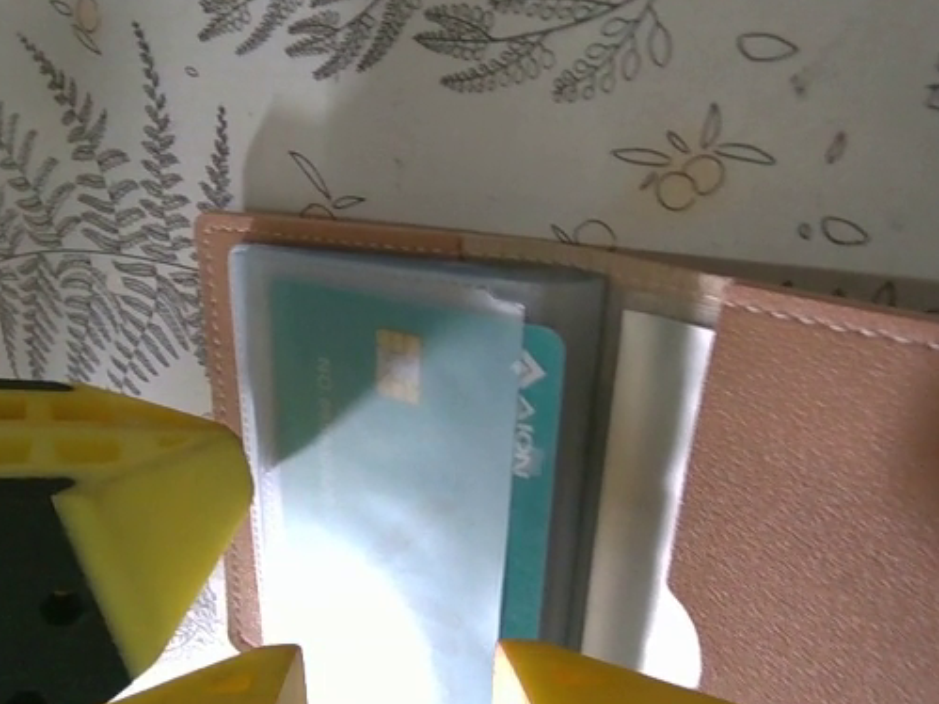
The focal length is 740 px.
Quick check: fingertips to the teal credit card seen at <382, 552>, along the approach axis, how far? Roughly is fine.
~4 cm
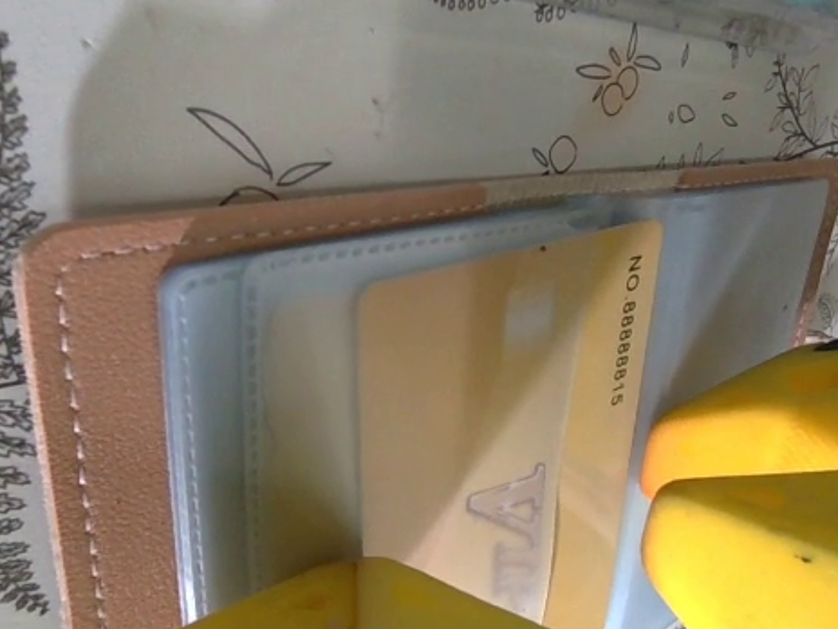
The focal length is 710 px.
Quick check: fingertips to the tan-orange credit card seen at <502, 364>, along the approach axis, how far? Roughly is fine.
~2 cm
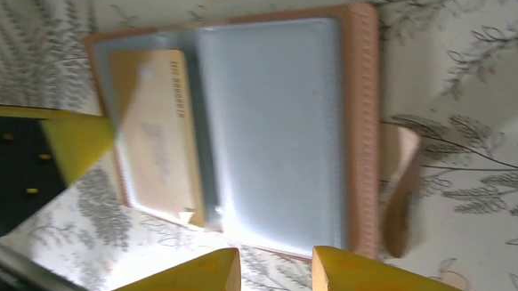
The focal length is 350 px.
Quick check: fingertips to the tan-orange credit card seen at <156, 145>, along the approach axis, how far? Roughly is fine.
~8 cm
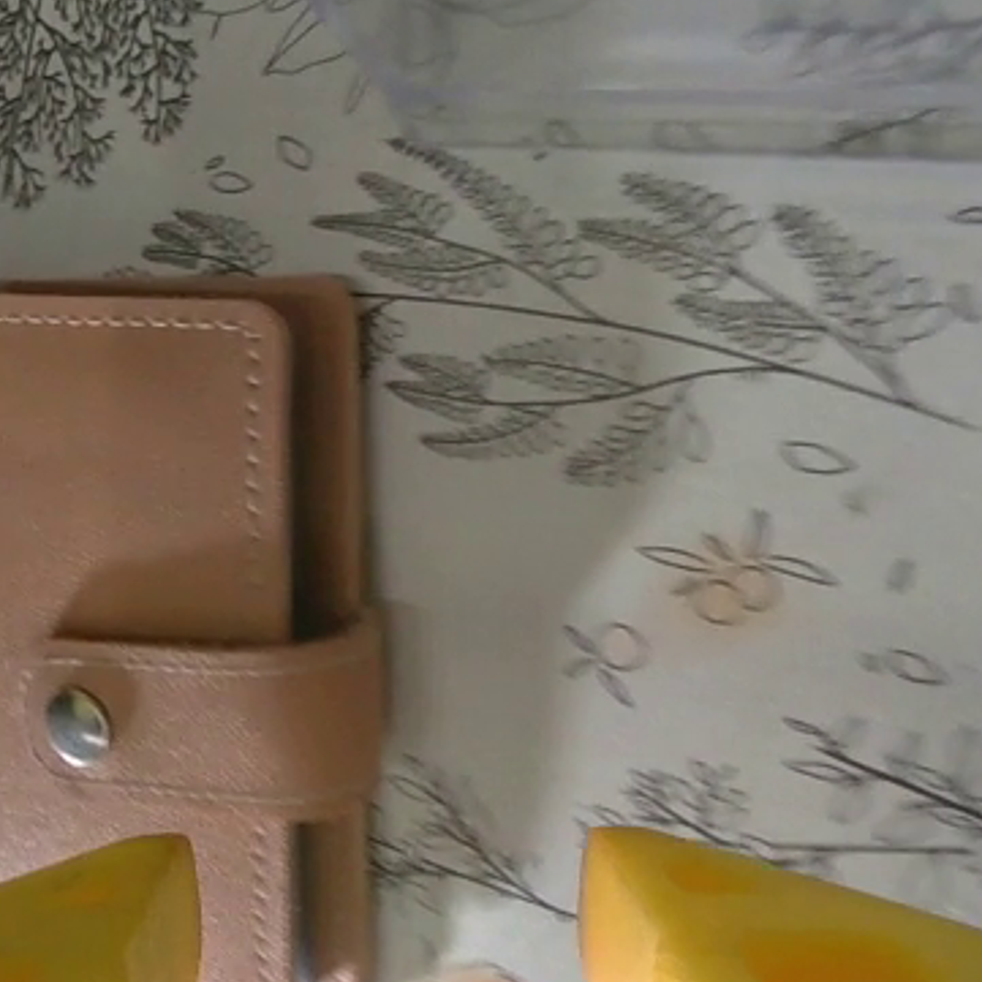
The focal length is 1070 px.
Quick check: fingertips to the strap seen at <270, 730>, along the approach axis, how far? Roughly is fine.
~3 cm
